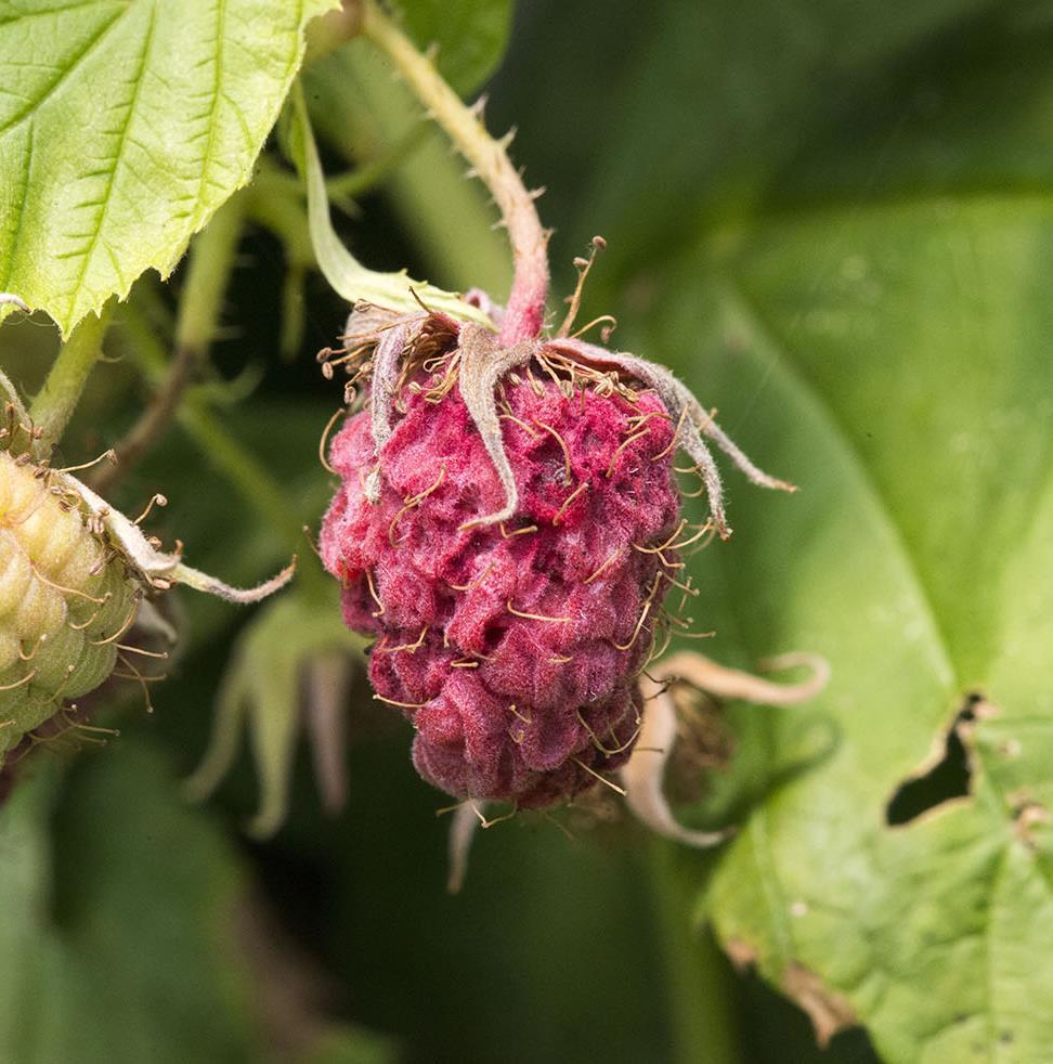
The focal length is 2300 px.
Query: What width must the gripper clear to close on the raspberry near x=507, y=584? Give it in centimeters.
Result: 2.0 cm.
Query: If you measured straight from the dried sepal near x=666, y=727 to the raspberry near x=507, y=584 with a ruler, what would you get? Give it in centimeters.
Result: 2.6 cm.
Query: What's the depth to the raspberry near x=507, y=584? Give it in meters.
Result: 0.104 m.
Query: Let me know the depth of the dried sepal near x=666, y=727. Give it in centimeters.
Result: 12.8 cm.
